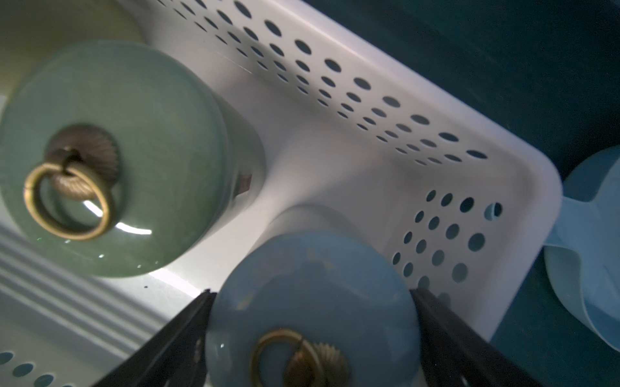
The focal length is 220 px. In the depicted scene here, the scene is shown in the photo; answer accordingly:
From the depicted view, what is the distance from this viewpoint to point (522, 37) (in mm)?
166

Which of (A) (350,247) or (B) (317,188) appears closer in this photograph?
(A) (350,247)

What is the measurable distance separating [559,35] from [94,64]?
28.8 cm

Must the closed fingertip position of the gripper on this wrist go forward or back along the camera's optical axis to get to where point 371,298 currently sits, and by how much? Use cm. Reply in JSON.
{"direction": "back", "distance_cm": 2.3}

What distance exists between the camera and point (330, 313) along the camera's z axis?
6.9 centimetres

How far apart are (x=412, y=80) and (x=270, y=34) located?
0.062m

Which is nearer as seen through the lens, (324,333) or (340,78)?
(324,333)

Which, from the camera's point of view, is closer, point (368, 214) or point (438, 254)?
point (438, 254)

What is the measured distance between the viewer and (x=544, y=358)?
6.89 inches

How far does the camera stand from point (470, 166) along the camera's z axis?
0.104 meters

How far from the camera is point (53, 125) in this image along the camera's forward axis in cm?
6.7

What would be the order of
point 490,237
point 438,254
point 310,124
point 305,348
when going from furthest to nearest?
1. point 310,124
2. point 438,254
3. point 490,237
4. point 305,348

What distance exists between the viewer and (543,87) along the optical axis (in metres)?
0.168

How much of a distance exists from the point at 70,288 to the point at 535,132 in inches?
14.52

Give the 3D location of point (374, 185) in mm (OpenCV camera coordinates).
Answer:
(49, 1, 163)

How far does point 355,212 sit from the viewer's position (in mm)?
163

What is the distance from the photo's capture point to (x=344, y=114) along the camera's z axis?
0.132 metres

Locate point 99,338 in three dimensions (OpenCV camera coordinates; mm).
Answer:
(-156, 107, 161)

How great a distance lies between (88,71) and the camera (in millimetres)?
67

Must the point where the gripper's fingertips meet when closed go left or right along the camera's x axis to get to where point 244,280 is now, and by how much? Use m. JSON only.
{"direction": "left", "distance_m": 0.027}

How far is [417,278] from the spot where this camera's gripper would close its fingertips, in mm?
62

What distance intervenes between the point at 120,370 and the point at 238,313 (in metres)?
0.029

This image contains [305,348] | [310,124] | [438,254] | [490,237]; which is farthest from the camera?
[310,124]

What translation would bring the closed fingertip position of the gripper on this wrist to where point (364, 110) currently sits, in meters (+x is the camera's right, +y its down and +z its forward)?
(0.023, -0.086, 0.017)

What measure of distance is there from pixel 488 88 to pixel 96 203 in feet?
0.782

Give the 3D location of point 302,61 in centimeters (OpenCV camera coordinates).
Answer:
(-0.3, -5.3, 10.0)

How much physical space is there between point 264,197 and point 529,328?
232 millimetres
